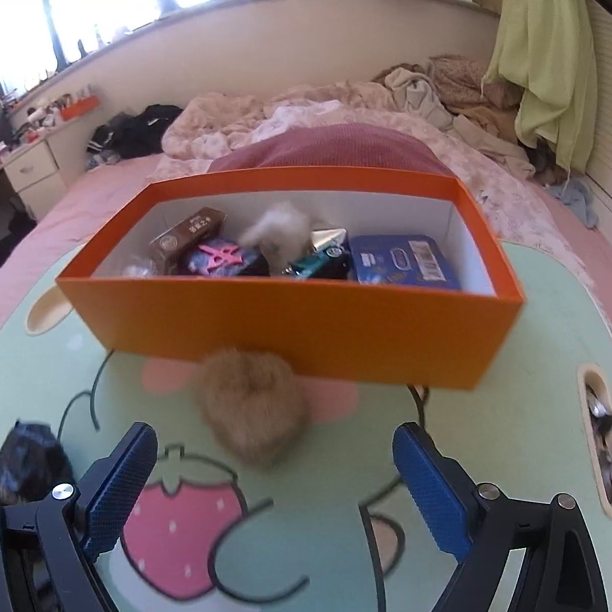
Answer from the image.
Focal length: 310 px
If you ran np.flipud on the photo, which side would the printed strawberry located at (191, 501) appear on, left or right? left
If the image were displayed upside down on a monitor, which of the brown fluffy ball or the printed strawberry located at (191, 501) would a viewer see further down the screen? the brown fluffy ball
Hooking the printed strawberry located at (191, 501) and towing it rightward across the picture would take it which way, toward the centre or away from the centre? toward the centre
